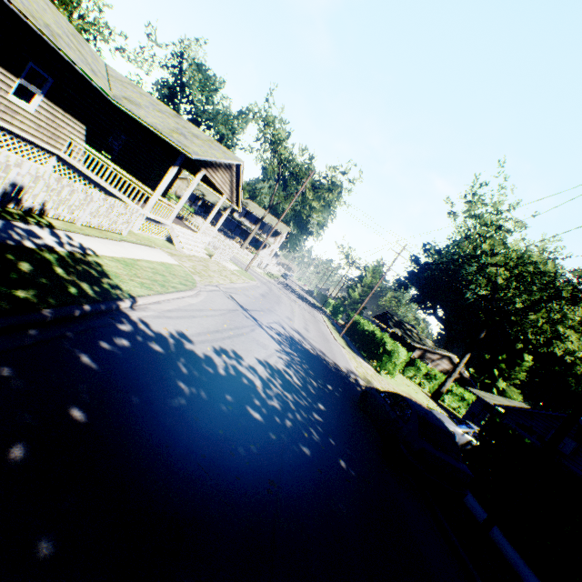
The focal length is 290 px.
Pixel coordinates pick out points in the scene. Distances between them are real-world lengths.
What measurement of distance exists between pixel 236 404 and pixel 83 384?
2782mm

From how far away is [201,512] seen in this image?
329 centimetres

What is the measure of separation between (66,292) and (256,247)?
55.2 m

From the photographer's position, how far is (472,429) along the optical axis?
52.4 feet

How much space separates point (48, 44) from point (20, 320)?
12953mm

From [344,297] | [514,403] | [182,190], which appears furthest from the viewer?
[344,297]

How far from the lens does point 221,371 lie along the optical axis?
6.69m

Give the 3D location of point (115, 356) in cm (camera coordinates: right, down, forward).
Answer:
(-289, 108, 478)

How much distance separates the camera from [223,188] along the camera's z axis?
779 inches

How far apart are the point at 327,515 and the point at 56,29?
18420 millimetres

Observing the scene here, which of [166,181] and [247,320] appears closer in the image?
[247,320]

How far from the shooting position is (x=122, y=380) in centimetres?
439

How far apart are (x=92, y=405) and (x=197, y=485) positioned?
5.43 feet

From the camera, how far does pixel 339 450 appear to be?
22.6 ft

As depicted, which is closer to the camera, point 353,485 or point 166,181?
point 353,485

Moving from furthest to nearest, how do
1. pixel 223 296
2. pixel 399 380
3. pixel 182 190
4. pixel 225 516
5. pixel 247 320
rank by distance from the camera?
pixel 182 190, pixel 399 380, pixel 223 296, pixel 247 320, pixel 225 516

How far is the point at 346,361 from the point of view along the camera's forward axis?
19.4 meters

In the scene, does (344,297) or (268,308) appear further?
(344,297)

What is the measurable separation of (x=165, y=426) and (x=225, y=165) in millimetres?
17093

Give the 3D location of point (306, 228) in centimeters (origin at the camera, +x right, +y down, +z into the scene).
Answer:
(410, -1702, 7950)

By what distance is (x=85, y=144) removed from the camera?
13742 mm

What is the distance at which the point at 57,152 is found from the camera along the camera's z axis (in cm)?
1357

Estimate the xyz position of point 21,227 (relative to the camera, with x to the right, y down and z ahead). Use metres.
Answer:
(-6.08, -1.43, 6.56)
